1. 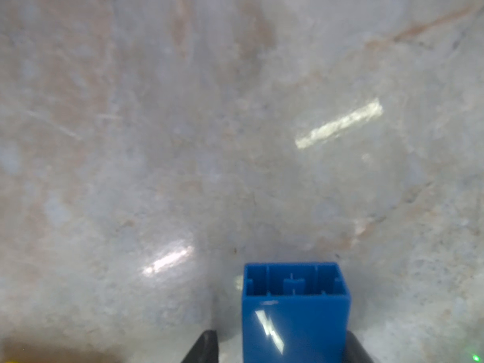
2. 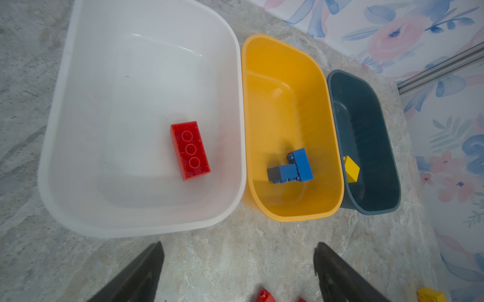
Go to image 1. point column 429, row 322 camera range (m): 0.092
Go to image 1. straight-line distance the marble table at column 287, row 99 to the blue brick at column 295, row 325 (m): 0.060
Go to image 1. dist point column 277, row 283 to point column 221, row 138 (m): 0.046
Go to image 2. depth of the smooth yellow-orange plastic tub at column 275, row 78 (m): 0.318
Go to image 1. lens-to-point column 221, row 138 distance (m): 0.076
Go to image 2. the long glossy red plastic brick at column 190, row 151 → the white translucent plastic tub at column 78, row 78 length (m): 0.118
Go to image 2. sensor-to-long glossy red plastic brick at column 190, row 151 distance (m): 0.209
